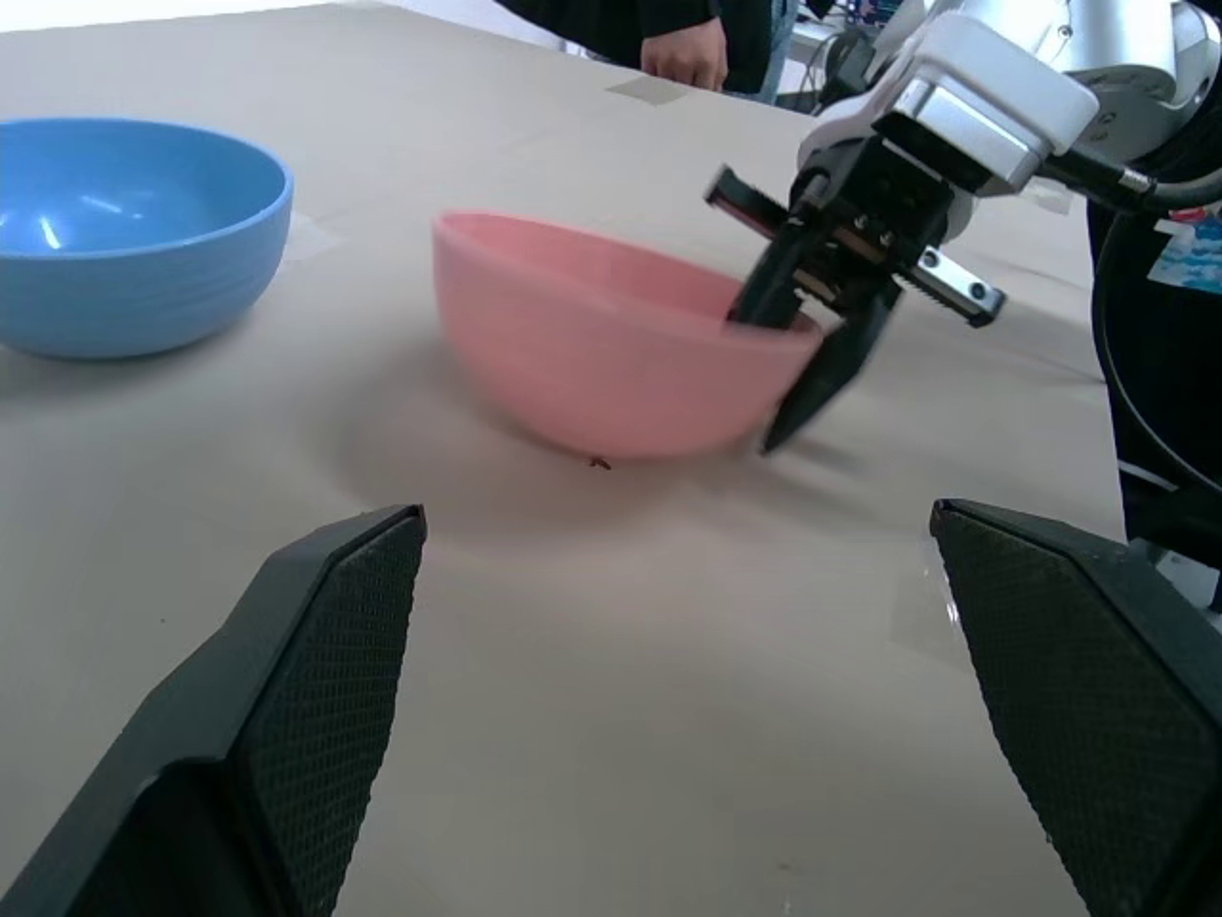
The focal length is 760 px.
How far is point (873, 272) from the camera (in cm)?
24.7
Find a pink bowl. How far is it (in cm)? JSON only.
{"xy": [596, 377], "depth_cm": 22.0}
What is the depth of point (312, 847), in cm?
6.6
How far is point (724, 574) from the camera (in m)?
0.232
